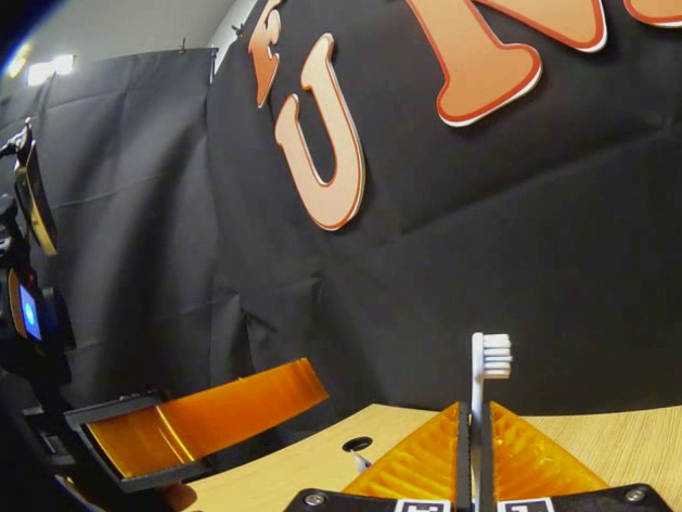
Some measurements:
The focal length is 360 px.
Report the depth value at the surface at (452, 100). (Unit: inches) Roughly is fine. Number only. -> 11
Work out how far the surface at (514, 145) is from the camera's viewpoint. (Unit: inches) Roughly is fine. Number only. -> 10
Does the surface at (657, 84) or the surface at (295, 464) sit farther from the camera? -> surface at (295, 464)
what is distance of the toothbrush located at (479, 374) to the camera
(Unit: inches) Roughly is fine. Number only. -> 5
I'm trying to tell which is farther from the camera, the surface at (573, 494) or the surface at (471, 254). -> surface at (471, 254)
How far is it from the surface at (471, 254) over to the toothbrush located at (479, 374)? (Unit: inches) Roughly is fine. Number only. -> 9
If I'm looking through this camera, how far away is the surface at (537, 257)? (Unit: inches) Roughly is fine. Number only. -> 11
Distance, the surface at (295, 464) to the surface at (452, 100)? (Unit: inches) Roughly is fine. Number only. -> 28
